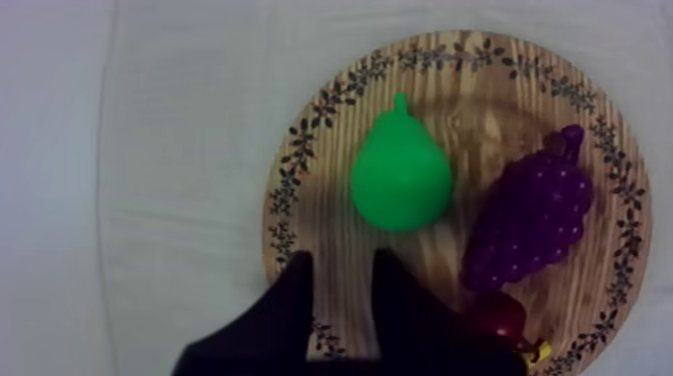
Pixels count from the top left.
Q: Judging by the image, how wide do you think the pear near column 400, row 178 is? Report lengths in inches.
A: 2.7 inches.
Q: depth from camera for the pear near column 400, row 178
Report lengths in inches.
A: 9.6 inches.
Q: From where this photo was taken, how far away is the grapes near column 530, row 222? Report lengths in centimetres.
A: 23.4 centimetres.
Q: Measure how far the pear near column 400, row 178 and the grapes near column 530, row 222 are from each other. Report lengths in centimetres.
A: 9.4 centimetres.
